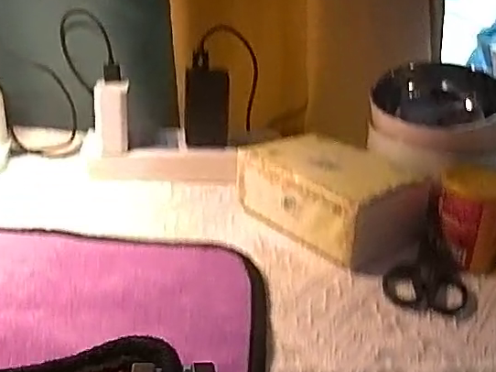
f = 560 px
### If the hand sits mid-frame, which side of it, left or right, has more room to spare because of the yellow tissue box at (x=347, y=203)?
Left

### Where, left or right, would the yellow tissue box at (x=347, y=203) be in a top-bottom flipped copy of the picture?
Right

